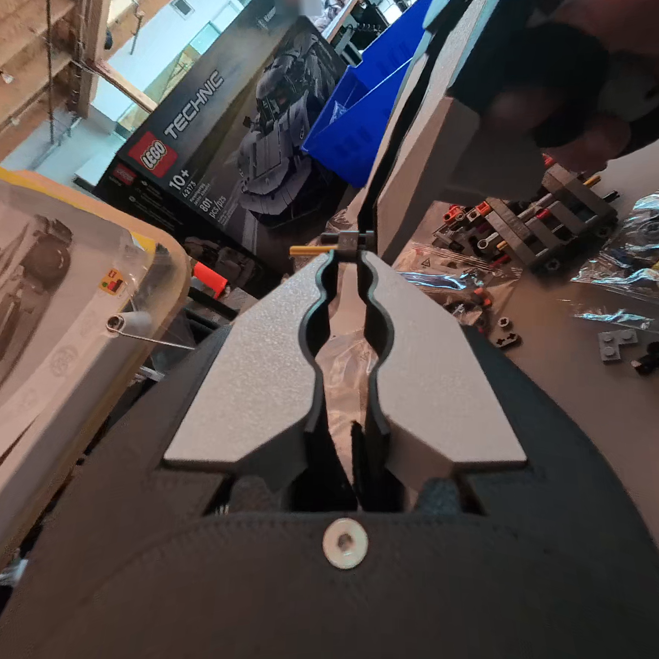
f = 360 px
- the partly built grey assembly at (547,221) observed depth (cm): 22.2
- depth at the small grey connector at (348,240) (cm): 14.2
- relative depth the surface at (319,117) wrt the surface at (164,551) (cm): 46.0
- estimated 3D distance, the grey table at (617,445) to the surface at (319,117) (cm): 53.2
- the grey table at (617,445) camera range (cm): 16.1
